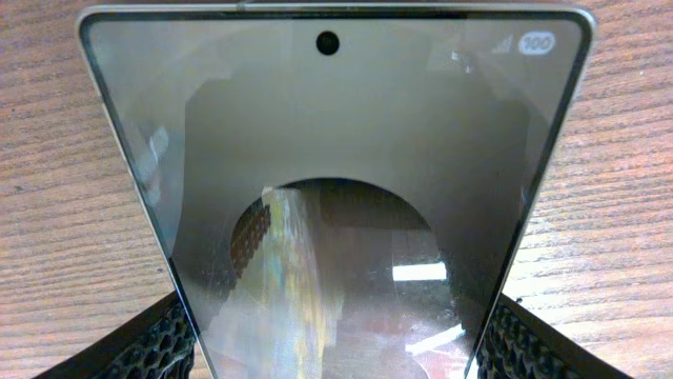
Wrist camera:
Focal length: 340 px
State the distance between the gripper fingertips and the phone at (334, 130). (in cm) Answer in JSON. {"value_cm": 5.3}
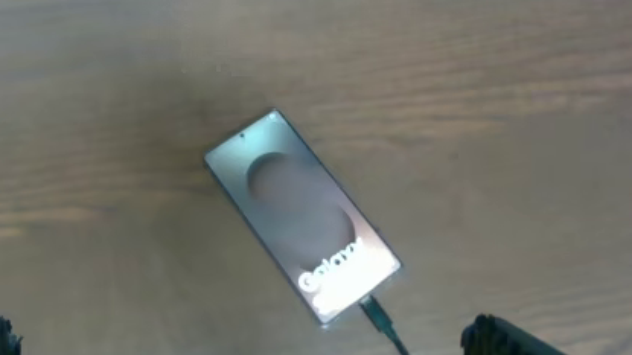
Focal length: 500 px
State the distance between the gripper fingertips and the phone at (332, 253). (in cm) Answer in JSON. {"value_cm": 28.4}
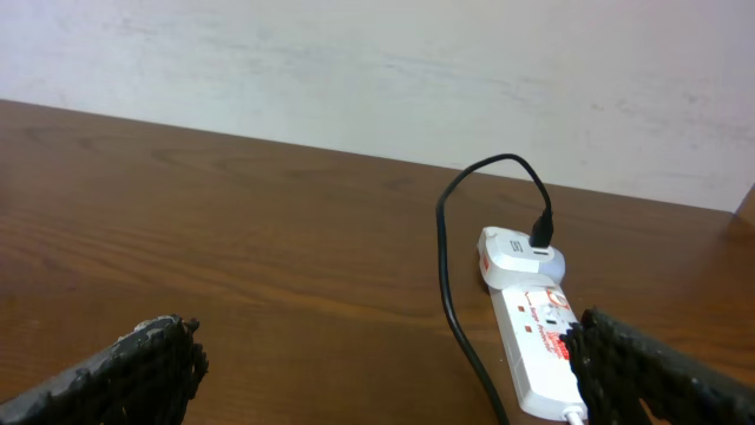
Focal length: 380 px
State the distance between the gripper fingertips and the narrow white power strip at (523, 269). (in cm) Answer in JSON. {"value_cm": 28.1}
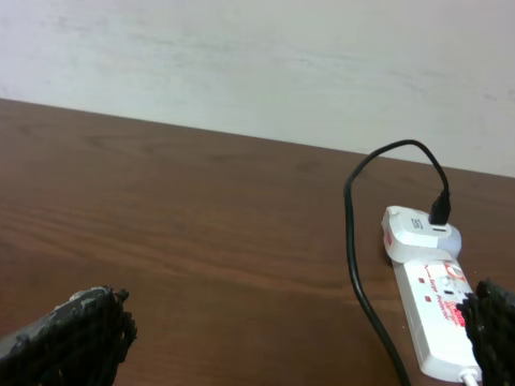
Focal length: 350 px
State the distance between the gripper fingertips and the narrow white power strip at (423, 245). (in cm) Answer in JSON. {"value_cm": 28.1}
